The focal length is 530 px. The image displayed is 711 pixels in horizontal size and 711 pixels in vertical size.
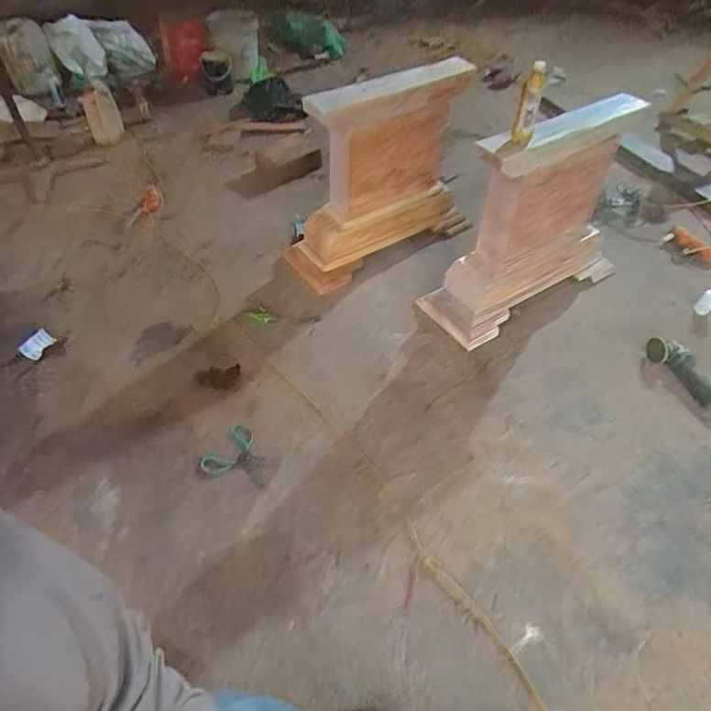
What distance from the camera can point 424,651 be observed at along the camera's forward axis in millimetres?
1204

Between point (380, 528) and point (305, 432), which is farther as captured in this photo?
point (305, 432)

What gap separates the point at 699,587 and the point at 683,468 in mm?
353

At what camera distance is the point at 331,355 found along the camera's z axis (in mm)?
1727

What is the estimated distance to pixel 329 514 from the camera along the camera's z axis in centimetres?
141.2

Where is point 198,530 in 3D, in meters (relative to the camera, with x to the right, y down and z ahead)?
(-0.410, 0.455, 1.378)

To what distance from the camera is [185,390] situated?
1.64m

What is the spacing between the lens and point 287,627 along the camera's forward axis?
1226 millimetres

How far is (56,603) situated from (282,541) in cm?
119.0

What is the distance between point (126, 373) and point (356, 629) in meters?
1.06

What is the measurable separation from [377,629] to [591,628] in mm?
499

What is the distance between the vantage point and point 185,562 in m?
1.33

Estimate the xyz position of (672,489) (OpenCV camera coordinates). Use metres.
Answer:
(0.883, 0.374, 1.472)

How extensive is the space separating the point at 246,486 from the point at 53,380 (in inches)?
29.54

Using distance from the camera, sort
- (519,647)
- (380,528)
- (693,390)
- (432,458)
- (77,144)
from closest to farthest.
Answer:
(519,647), (380,528), (432,458), (693,390), (77,144)

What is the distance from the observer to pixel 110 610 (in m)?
0.28

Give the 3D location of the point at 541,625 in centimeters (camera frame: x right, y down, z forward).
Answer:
(43.2, 62.9, 123.2)

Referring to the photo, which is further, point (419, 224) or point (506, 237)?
point (419, 224)

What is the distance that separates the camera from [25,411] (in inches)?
67.61

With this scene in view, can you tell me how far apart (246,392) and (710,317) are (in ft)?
5.49

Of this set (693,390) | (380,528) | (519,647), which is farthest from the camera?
(693,390)

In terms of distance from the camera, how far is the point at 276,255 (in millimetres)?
2054

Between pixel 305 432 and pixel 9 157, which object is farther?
pixel 9 157
